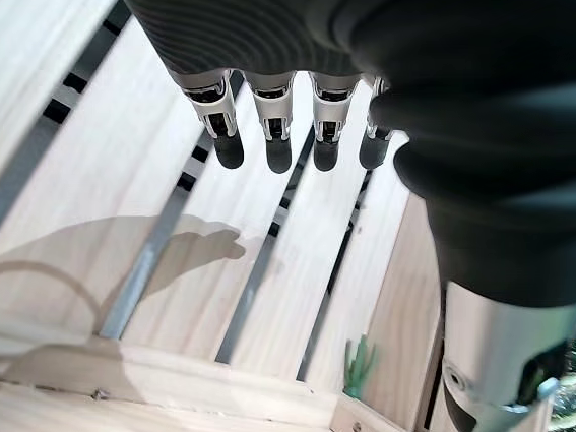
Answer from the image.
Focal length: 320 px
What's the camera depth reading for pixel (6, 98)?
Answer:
Pixel (6, 98) sits about 169 mm away.
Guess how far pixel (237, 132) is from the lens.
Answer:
Depth: 153 mm.
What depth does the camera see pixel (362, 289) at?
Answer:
285 mm from the camera.
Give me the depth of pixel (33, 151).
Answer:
174 mm from the camera.
